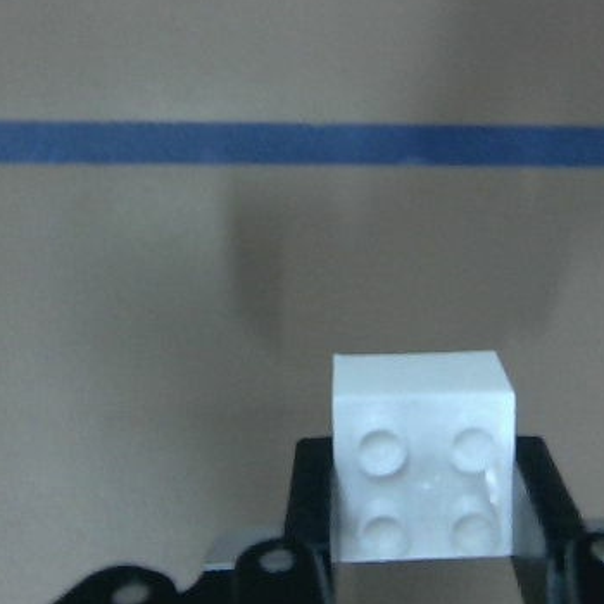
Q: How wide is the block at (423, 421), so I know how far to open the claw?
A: Around 1.2 inches across.
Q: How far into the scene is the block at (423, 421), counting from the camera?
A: It's 5.5 inches away.
